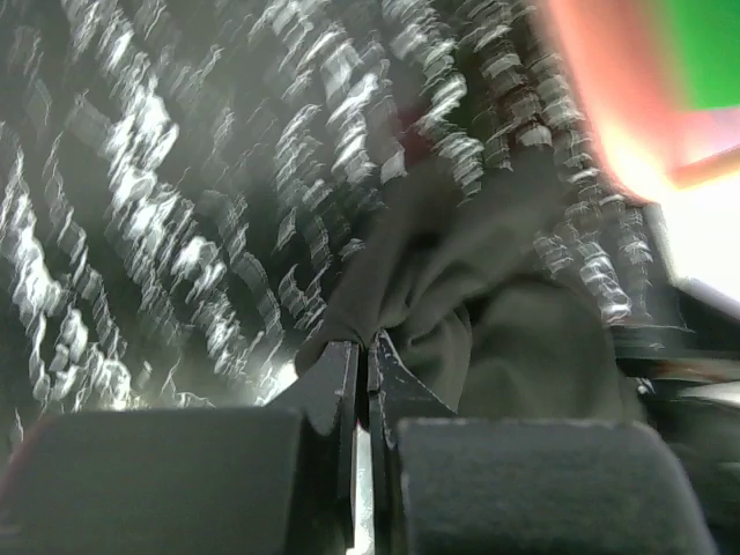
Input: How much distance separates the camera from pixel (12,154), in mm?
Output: 398 mm
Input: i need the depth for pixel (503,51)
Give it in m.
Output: 0.572 m
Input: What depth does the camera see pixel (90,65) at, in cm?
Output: 42.7 cm
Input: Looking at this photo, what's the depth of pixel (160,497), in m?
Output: 0.030 m
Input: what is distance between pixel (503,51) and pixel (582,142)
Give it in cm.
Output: 15.4 cm
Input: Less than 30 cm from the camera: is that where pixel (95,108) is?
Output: No
